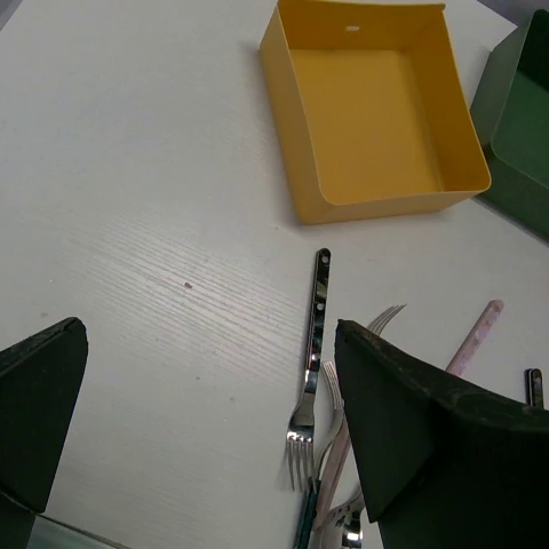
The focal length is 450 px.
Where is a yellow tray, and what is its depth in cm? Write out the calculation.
Location: (379, 142)
Edges: (275, 123), (458, 83)
Size in the image = √((458 − 275)² + (123 − 83)²) = 187 px
Real size ≈ 19.3 cm
Distance from the camera = focal length × real size ÷ size in the image = 450 × 19.3 ÷ 187 = 46.4 cm
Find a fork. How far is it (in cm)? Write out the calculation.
Location: (300, 431)
Edges: (298, 488), (312, 285)
Size in the image = √((312 − 298)² + (488 − 285)²) = 203 px
Real size ≈ 17.7 cm
Distance from the camera = focal length × real size ÷ size in the image = 450 × 17.7 ÷ 203 = 39.2 cm
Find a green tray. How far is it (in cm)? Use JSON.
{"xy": [536, 97], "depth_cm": 54.2}
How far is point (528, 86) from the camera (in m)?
0.543
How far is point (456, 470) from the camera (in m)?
0.070
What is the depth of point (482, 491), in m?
0.063
